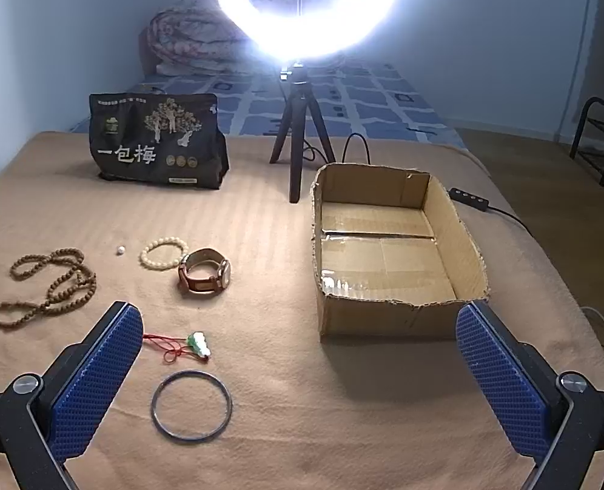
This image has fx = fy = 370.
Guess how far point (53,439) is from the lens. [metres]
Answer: 0.058 m
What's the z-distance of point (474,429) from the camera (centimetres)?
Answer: 28.0 cm
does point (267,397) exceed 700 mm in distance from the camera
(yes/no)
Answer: no
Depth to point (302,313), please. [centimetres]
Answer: 38.8 cm
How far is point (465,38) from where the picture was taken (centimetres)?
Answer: 153.5 cm
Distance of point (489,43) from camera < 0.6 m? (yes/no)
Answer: no
